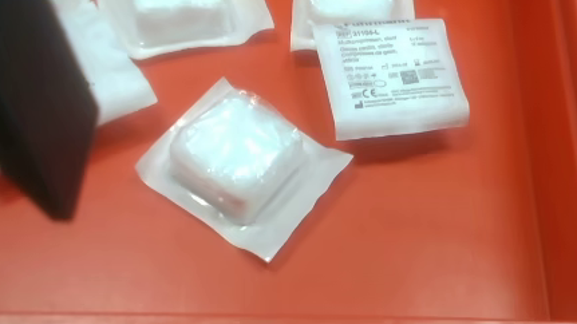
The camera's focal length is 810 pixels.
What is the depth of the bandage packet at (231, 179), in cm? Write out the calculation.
Actual size ≈ 6.5 cm
Edge pixels: (202, 221), (278, 113)
Size in the image = √((278 − 202)² + (221 − 113)²) = 132 px
Distance from the camera = focal length × actual size / size in the image = 810 × 6.5 / 132 = 39.9 cm
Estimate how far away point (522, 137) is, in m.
0.45
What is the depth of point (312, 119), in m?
0.44
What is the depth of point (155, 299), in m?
0.38
